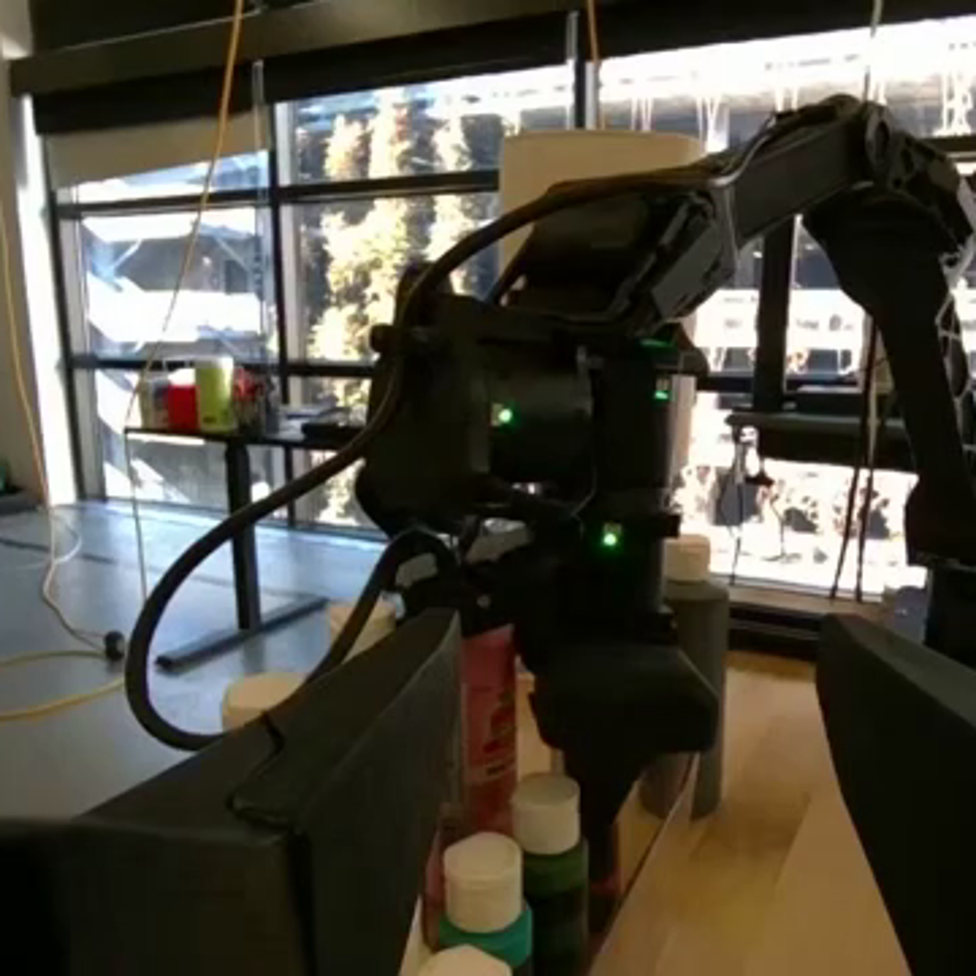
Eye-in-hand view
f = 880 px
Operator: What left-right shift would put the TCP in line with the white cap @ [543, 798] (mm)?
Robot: left by 16 mm
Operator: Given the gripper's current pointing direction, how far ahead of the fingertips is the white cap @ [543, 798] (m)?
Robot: 0.185 m
